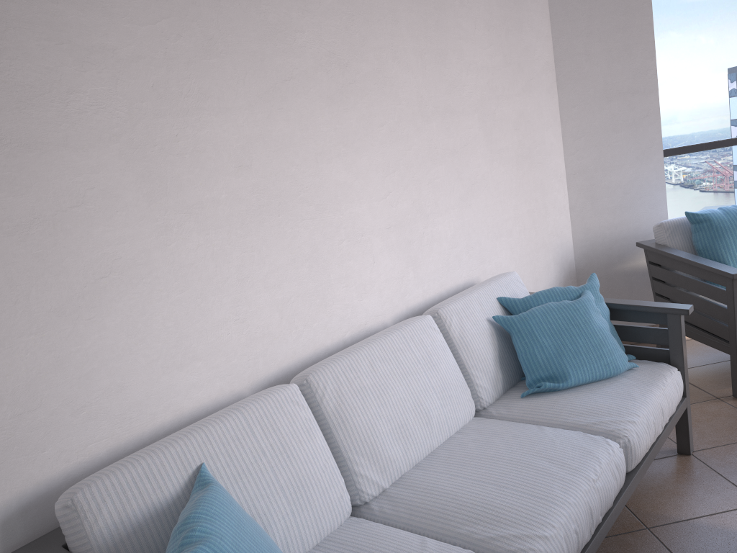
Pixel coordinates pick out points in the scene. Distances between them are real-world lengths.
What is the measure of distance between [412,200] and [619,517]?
134cm

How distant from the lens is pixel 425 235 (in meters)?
2.54

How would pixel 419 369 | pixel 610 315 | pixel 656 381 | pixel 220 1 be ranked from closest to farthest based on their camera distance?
pixel 220 1 < pixel 419 369 < pixel 656 381 < pixel 610 315

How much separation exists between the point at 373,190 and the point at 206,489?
126 centimetres

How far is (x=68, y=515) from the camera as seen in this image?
1268 mm

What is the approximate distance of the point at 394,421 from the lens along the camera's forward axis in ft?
6.20

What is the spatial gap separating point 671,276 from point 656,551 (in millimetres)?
1689

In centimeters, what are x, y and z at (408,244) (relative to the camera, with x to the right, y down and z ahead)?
(15, -12, 245)

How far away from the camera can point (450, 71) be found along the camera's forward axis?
8.84 feet

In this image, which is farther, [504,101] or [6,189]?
[504,101]

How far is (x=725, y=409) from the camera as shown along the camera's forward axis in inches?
111

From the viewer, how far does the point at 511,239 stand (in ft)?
10.2

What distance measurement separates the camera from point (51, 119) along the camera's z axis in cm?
141

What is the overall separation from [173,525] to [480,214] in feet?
6.41

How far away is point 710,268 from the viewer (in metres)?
2.91

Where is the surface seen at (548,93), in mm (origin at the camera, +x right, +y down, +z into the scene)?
(976, -987, 3454)

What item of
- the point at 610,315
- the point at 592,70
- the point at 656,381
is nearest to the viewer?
the point at 656,381

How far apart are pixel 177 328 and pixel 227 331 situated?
6.4 inches

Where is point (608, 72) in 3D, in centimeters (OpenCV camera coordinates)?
(134, -114, 356)

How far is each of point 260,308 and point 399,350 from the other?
18.4 inches

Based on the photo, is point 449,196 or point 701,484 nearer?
point 701,484

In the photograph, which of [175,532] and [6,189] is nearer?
[175,532]

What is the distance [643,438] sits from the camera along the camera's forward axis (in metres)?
2.01
